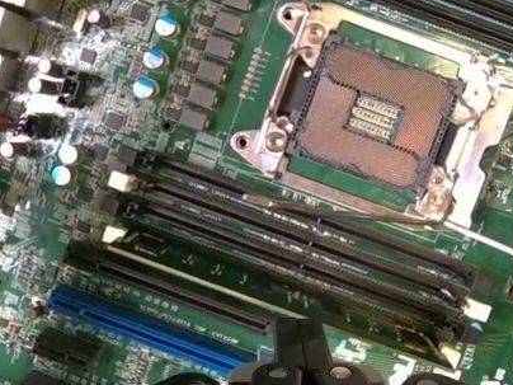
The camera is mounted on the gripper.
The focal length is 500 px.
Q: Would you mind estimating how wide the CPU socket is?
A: Roughly 5.9 centimeters
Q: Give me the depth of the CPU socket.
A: Roughly 21.0 centimeters
